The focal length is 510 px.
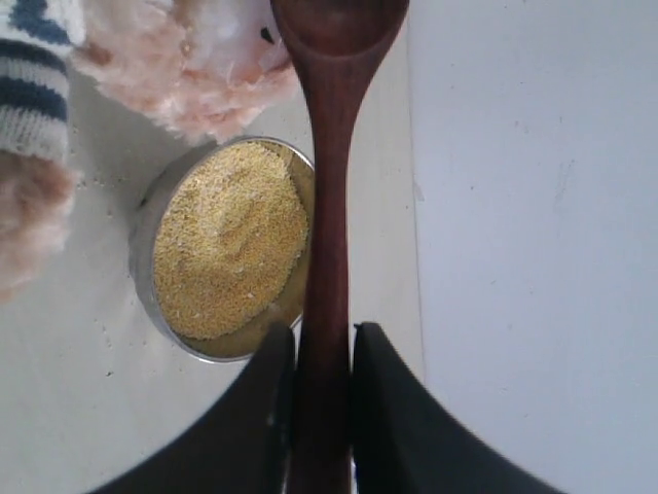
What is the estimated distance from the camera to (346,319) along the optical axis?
10.4 cm

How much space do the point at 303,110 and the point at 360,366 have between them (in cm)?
32.9

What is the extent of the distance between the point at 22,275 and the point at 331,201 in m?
0.097

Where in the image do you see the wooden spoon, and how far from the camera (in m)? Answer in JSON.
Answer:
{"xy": [327, 206], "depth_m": 0.109}

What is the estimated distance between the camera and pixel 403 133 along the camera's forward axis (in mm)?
511

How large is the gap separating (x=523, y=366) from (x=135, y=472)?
0.522m

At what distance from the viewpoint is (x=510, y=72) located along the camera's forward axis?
0.442m

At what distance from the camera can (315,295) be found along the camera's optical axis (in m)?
0.103

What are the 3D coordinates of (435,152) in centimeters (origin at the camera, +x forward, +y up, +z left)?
(51.5, 7.4, -11.0)

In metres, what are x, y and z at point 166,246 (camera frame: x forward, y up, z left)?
(0.281, -0.012, 0.089)

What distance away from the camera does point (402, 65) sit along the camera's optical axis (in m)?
0.490

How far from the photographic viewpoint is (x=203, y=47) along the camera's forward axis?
0.167 metres

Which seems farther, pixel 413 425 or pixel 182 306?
pixel 182 306

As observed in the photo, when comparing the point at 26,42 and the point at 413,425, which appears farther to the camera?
the point at 26,42

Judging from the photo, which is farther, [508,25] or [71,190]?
[508,25]

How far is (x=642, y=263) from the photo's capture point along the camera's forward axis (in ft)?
1.368

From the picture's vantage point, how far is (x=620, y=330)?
444 millimetres

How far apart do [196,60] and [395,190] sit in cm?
36.6
